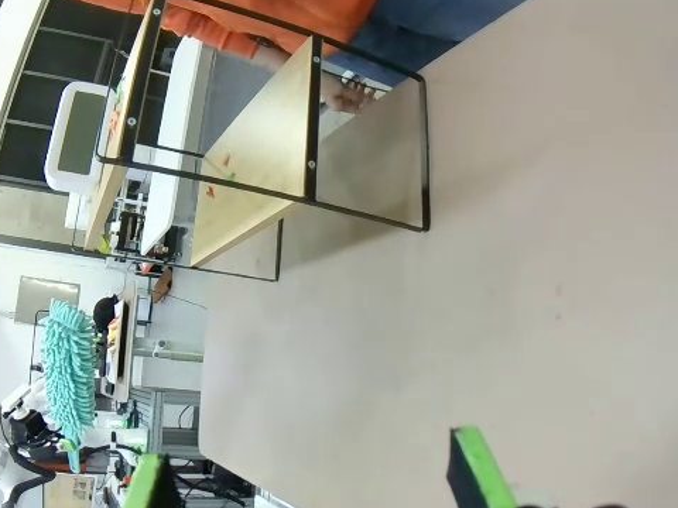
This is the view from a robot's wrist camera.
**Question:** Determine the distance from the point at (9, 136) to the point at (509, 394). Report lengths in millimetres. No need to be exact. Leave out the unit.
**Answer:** 5776

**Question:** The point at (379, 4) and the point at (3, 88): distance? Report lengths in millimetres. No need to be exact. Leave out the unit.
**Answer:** 5291

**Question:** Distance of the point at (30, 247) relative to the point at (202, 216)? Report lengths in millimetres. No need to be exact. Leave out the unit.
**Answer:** 5189

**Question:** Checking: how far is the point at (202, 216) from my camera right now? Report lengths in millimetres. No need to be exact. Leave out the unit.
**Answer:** 794

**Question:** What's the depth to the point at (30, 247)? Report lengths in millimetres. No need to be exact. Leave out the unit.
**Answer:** 4902

